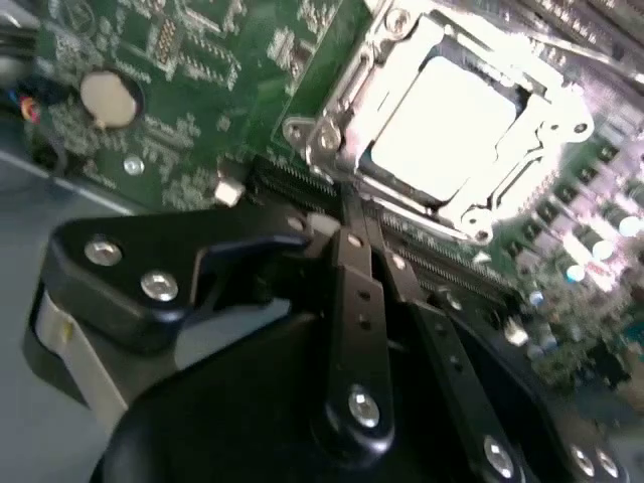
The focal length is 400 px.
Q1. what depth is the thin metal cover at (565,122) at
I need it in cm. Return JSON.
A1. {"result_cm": 14.7}

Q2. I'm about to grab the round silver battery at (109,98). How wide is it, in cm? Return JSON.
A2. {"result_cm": 2.2}

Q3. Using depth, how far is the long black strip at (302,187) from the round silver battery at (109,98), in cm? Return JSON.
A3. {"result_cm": 8.0}

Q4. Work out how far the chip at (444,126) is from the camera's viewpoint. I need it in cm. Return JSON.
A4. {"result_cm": 14.5}

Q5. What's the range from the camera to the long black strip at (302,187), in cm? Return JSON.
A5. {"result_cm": 16.7}

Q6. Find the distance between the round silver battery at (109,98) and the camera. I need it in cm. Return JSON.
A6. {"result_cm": 14.6}

